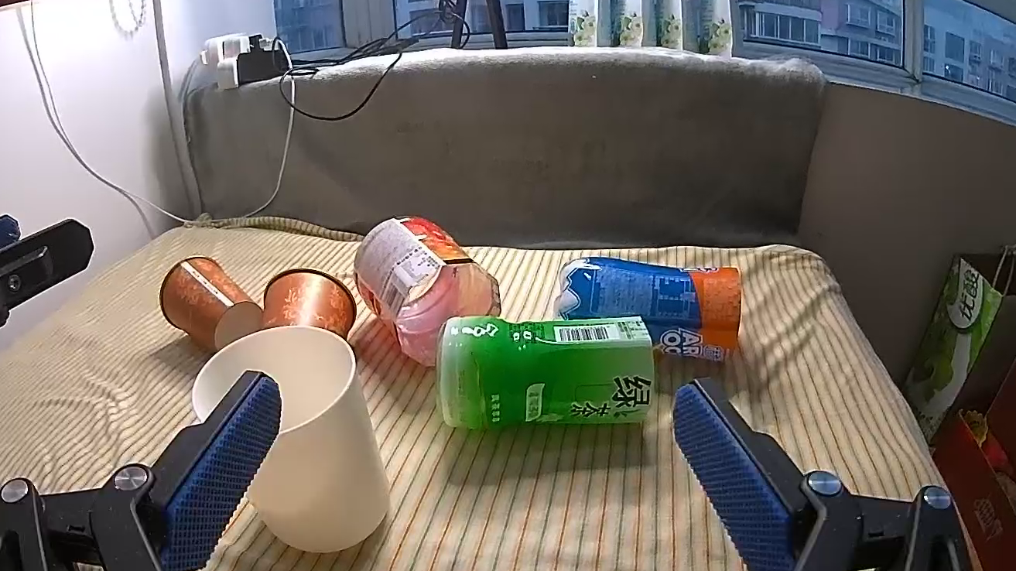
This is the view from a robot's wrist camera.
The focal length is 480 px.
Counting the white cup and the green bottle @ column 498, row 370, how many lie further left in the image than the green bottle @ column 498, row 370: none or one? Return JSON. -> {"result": "one"}
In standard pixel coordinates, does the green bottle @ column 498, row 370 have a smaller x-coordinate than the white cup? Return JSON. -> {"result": "no"}
